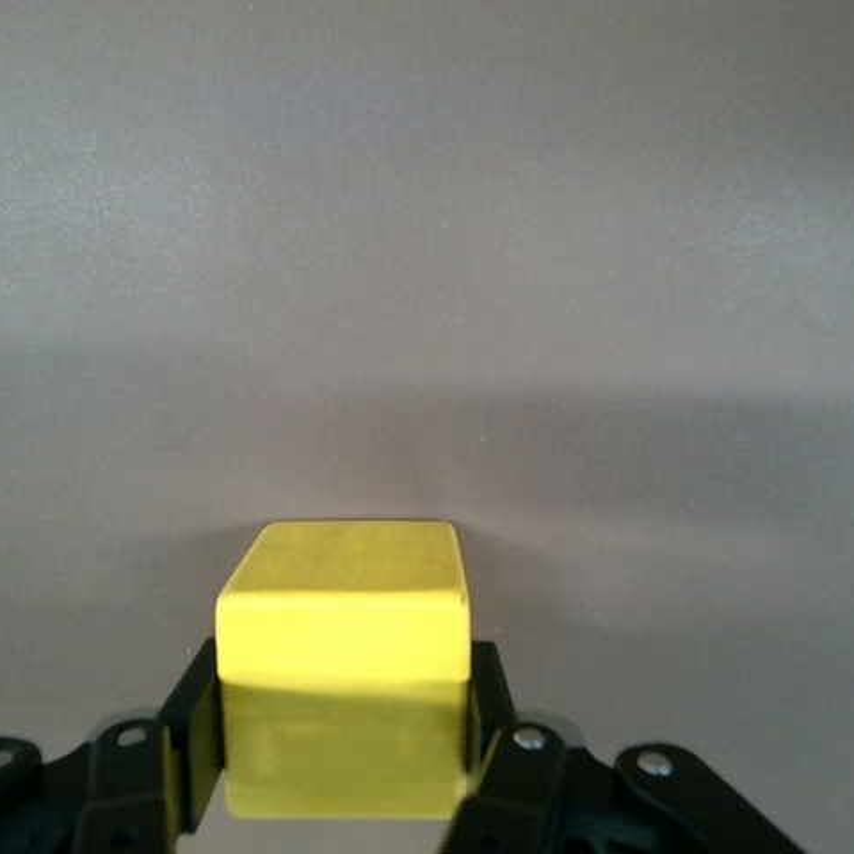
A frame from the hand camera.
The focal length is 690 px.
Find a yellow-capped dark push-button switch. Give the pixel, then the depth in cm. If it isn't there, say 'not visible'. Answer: not visible
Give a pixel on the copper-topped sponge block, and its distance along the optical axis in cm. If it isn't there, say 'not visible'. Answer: not visible
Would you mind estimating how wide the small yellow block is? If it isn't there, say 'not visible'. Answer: 5 centimeters.
